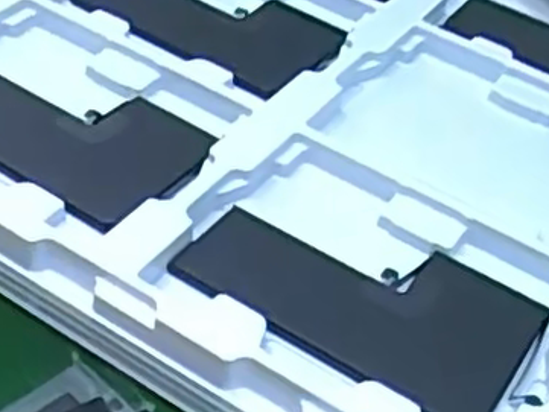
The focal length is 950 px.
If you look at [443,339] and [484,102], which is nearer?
[443,339]

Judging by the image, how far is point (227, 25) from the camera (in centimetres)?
43.3

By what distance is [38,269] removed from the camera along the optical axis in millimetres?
304

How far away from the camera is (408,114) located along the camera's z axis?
16.11 inches

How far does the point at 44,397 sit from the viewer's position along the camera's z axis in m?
0.290

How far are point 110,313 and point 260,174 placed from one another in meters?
0.081

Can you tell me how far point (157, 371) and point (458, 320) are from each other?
9.8cm

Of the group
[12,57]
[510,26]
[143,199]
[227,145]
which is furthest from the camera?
[510,26]

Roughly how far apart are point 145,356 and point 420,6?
231 millimetres

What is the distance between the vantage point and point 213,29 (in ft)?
1.423

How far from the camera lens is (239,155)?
34.7 cm

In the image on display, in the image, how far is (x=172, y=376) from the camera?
28.8 cm

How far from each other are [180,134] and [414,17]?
134 mm

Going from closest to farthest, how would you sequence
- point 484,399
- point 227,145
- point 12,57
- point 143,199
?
point 484,399
point 143,199
point 227,145
point 12,57

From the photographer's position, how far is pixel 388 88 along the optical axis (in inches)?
16.36

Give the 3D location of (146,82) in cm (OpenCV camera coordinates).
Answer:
(-5.1, -4.9, 38.0)

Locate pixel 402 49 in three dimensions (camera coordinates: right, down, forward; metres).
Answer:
(0.056, -0.068, 0.422)

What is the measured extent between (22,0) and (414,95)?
17.2cm

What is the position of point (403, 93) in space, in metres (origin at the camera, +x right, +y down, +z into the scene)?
(0.056, -0.048, 0.416)

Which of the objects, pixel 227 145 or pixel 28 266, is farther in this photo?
pixel 227 145

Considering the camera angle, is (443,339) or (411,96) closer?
(443,339)

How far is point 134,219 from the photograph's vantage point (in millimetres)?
313
